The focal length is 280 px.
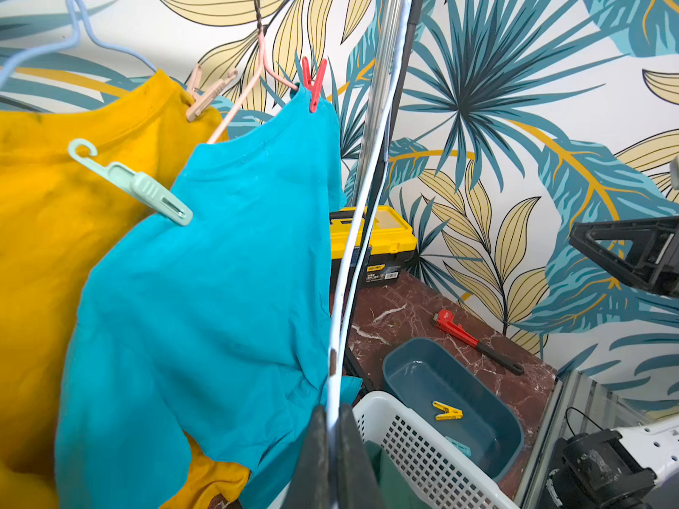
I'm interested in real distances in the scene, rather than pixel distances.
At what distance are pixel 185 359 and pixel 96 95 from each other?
1.422 feet

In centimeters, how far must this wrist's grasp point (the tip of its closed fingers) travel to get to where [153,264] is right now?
17.0

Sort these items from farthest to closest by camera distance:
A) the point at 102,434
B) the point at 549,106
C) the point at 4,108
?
the point at 549,106 > the point at 4,108 > the point at 102,434

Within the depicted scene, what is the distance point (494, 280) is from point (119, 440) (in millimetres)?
824

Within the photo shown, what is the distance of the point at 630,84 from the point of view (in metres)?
0.508

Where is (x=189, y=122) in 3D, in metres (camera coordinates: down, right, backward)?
(-0.140, -0.169, -0.315)

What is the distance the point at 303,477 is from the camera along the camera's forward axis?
0.213ft

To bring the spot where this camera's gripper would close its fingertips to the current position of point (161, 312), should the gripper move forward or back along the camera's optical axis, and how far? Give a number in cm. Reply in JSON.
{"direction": "forward", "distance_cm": 12.0}

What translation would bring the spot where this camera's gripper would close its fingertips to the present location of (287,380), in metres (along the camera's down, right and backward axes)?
(0.166, -0.093, -0.425)

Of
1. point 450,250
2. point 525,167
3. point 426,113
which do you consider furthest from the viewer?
point 450,250

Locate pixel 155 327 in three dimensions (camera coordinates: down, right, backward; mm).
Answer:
(52, -142, -216)

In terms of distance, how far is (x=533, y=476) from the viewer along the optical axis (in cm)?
51.9

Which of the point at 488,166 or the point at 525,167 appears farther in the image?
the point at 488,166

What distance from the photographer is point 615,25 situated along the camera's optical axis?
1.633 feet

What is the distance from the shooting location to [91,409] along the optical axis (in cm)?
16.7

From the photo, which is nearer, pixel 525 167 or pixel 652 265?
pixel 652 265

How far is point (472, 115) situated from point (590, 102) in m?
0.216

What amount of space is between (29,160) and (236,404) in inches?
14.46

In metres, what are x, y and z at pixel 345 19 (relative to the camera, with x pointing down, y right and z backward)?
(-0.531, 0.013, -0.685)

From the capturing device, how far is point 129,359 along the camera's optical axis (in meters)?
0.204

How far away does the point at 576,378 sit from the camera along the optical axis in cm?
69.9

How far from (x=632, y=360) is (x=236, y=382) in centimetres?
81.2

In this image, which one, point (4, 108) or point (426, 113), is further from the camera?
point (426, 113)

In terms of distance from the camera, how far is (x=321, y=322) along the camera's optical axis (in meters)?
0.560

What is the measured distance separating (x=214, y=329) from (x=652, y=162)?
29.59 inches

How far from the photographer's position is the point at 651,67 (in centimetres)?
48.5

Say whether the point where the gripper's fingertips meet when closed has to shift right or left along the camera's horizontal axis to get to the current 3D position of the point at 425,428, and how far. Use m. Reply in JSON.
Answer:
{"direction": "right", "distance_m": 0.133}
